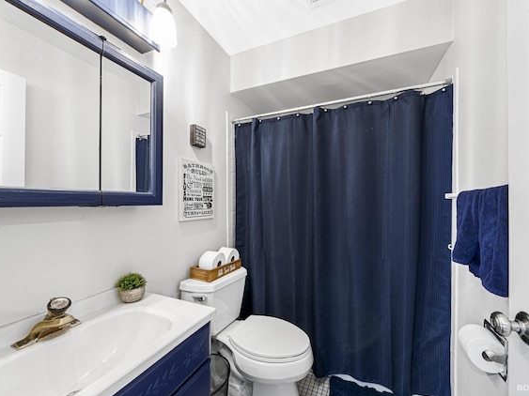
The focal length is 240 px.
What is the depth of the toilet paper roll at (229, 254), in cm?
148.5
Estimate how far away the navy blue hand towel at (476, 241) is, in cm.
71.5
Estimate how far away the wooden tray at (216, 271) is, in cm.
132.7
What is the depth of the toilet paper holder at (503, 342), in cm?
68.5
